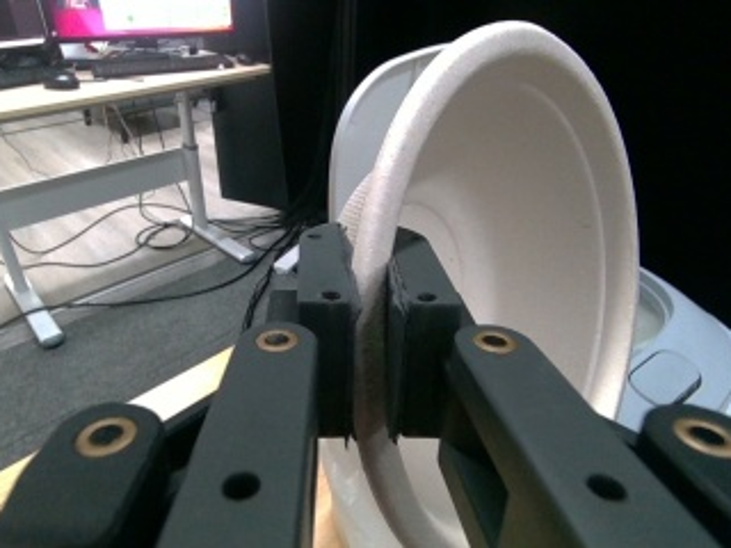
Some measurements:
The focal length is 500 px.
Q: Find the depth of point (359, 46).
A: Approximately 1423 mm.
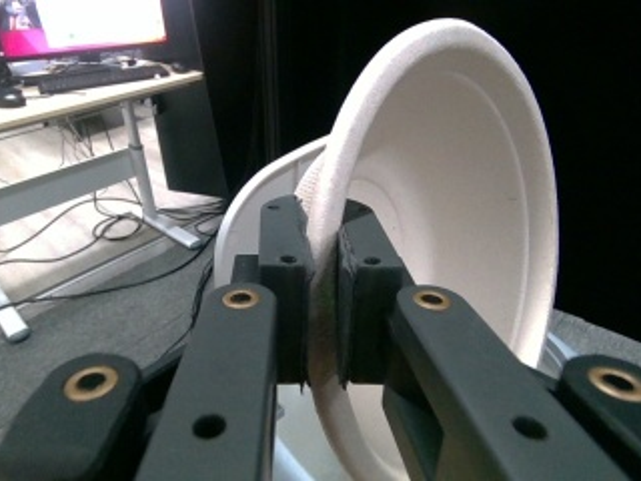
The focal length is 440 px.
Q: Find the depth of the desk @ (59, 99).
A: Approximately 1311 mm.
